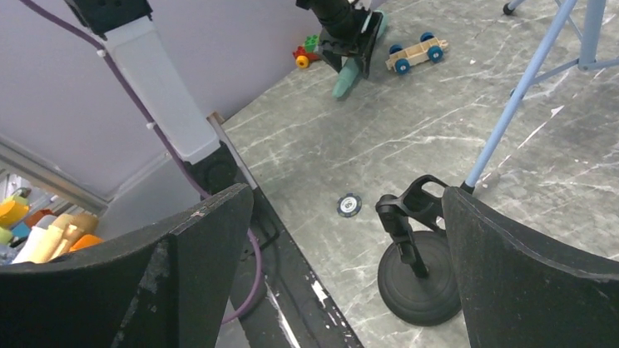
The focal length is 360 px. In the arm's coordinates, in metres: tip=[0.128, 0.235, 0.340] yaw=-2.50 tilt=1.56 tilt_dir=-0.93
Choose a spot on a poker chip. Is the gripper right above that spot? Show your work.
Poker chip: at (350, 201)
Spot straight below the gripper: (459, 347)
Gap right in the picture ≈ -0.130 m
Gap up in the picture ≈ 0.207 m
Picture right, in the arm's axes = (cos(yaw), sin(yaw)) = (cos(-2.50), sin(-2.50)) = (-0.801, -0.598)
Picture up, in the arm's axes = (-sin(yaw), cos(yaw)) = (0.598, -0.801)
Move = gap right · picture right + gap up · picture up = -0.130 · (-0.801, -0.598) + 0.207 · (0.598, -0.801) = (0.228, -0.088) m
Target = tip + move = (0.128, 0.235) + (0.228, -0.088) = (0.356, 0.147) m
Distance to move = √(0.228² + (-0.088)²) = 0.244 m
Lined up (within 0.02 m)? 0.244 ≥ 0.02, so no
